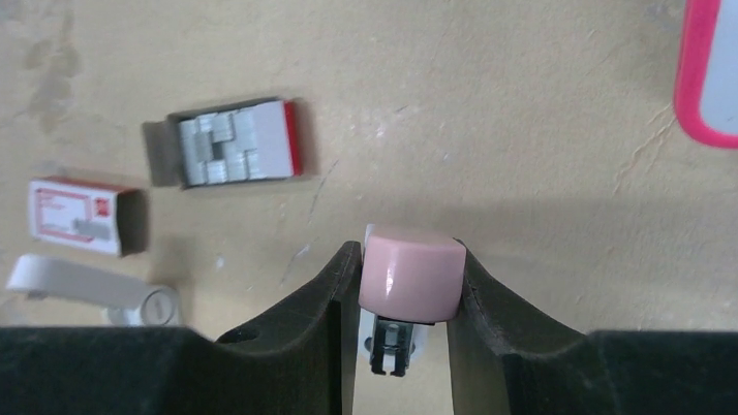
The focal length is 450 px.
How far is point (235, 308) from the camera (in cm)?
24.6
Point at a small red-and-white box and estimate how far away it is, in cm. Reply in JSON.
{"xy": [88, 216], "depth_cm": 24.8}
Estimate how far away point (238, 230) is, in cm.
23.7
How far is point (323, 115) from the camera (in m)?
0.211
